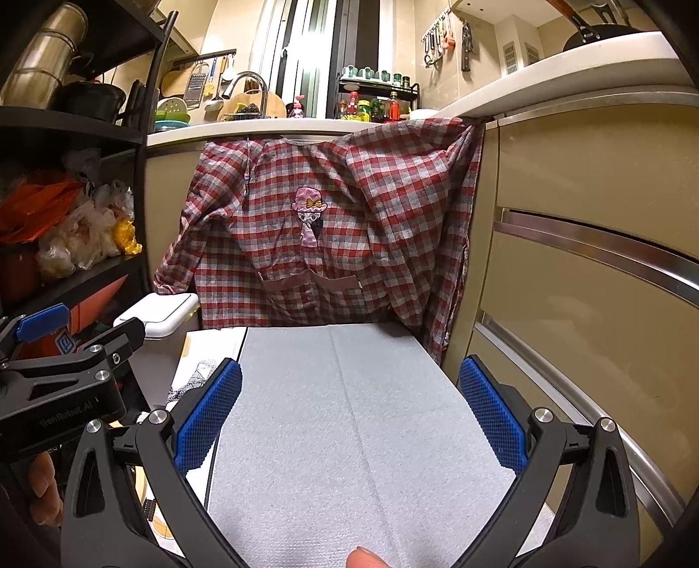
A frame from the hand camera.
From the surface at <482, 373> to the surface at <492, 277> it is 35 cm.
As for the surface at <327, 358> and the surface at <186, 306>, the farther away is the surface at <186, 306>.
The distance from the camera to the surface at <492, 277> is 39 cm.
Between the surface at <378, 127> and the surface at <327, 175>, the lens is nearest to the surface at <378, 127>.
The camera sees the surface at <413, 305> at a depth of 57 cm.
